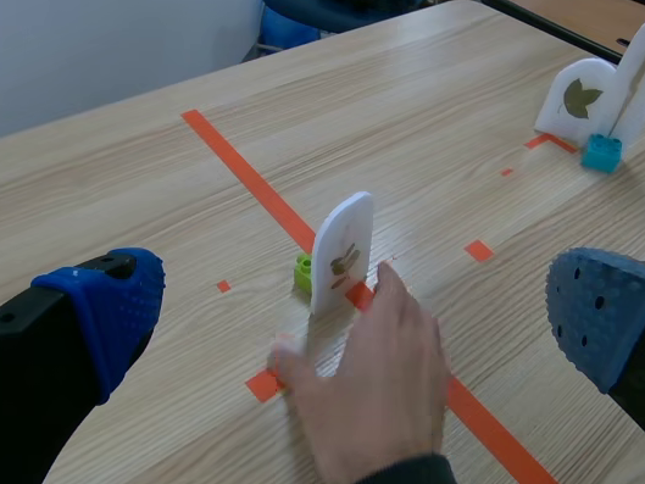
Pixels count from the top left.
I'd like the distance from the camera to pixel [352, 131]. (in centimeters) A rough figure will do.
It's about 52 cm away.

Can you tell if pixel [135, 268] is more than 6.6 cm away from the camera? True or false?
true

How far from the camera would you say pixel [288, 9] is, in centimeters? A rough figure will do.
152 cm, roughly.

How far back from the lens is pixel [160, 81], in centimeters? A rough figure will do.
About 136 cm.

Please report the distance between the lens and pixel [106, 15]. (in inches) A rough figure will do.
42 in or so.

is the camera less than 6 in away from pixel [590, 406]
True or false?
false

